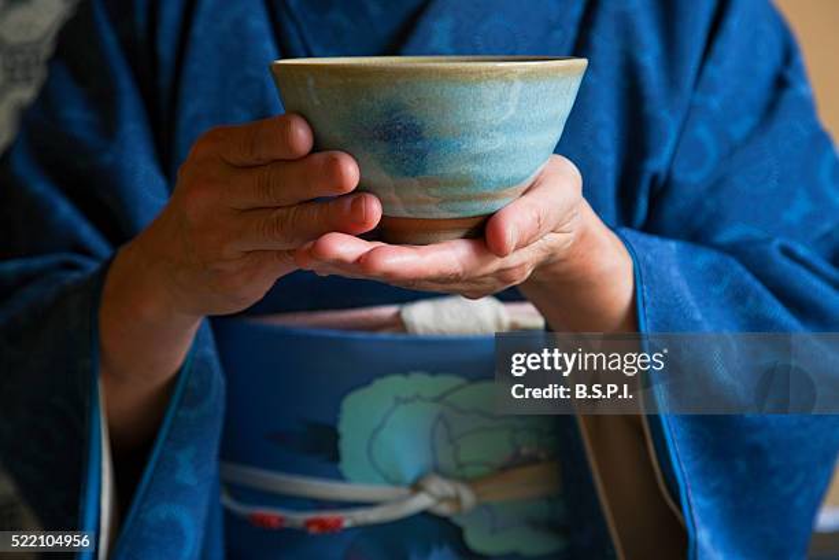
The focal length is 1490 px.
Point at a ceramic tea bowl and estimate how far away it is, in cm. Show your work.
Location: (436, 131)
Endpoints: (285, 109), (557, 139)
Apparent span = sqrt((557 - 285)^2 + (139 - 109)^2) = 274 px
Physical span: about 10.9 cm
Distance = focal length * physical span / apparent span = 1490 * 10.9 / 274 = 59.3 cm
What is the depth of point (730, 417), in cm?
81.7
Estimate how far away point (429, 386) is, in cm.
85.7
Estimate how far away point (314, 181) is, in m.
0.604
